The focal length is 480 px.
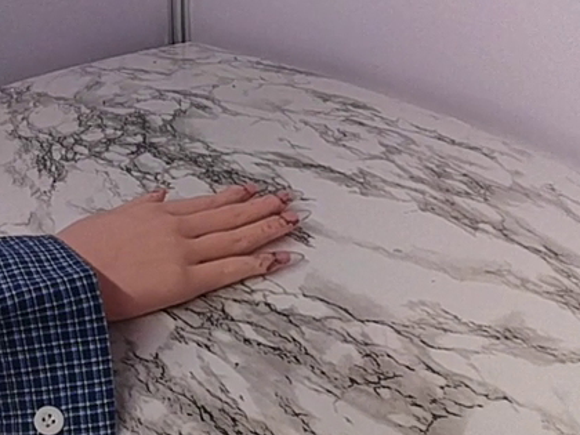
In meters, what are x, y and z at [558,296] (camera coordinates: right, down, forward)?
(0.172, 0.048, 0.269)

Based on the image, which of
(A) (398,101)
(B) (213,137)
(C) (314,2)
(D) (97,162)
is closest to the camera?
(D) (97,162)

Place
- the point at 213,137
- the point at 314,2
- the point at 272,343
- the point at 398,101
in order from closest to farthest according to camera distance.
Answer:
the point at 272,343 → the point at 213,137 → the point at 398,101 → the point at 314,2

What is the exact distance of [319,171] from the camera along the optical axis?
38.5cm

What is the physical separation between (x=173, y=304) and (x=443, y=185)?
24.7 centimetres

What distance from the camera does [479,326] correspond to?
0.24 meters

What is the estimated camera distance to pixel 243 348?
21.9 centimetres

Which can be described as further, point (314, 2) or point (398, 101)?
point (314, 2)

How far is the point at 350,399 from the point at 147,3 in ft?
2.62

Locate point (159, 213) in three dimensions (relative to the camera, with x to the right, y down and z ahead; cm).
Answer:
(-7.2, -0.3, 25.7)

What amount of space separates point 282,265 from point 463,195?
18.2 cm

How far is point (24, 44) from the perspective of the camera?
63.0 cm

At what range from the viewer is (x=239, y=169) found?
1.246 ft

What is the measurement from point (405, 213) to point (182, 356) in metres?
0.20

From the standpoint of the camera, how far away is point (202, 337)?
0.22m

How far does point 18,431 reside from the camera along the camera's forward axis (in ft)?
0.51

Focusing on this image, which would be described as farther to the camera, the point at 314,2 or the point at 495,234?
the point at 314,2

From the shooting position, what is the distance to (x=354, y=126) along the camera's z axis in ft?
1.58

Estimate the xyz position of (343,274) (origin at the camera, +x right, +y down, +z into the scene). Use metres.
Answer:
(0.031, 0.033, 0.275)

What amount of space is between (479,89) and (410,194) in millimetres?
253

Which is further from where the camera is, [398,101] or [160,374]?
[398,101]

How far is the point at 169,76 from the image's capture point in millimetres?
604

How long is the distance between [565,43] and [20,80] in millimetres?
754
